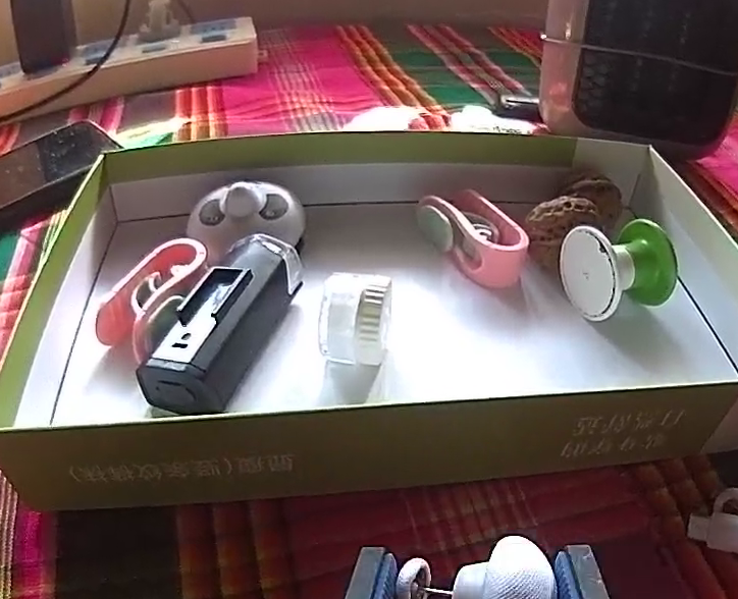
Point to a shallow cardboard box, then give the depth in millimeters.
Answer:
(371,447), 145 millimeters

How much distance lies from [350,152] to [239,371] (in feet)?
0.367

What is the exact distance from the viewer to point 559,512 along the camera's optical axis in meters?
0.157

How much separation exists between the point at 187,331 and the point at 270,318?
3.0 cm

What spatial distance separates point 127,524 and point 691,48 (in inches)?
12.96

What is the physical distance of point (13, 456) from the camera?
0.435 ft

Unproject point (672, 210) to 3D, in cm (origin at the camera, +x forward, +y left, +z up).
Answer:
(24.3, -12.6, 4.1)

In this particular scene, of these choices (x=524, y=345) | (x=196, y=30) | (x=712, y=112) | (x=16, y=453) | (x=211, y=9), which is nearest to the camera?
(x=16, y=453)

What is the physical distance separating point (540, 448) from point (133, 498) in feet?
0.356

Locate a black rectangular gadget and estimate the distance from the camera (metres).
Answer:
[218, 335], 0.176 metres

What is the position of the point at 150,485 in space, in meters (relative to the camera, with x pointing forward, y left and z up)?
(0.148, 0.057, -0.045)

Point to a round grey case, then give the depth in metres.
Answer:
[247,211], 0.225 metres

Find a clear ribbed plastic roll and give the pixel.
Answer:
(355,319)

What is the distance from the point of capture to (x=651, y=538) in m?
0.150

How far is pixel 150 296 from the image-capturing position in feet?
0.674

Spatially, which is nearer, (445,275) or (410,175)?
(445,275)

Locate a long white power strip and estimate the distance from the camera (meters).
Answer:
(106, 82), 0.381 meters

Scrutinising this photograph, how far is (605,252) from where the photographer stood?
198mm

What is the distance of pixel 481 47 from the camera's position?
1.592 ft

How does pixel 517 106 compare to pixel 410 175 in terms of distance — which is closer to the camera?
pixel 410 175

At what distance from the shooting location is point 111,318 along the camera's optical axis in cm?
19.2

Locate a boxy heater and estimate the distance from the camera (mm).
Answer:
[644,29], 282 mm

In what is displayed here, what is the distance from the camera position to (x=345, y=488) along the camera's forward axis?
0.155 meters
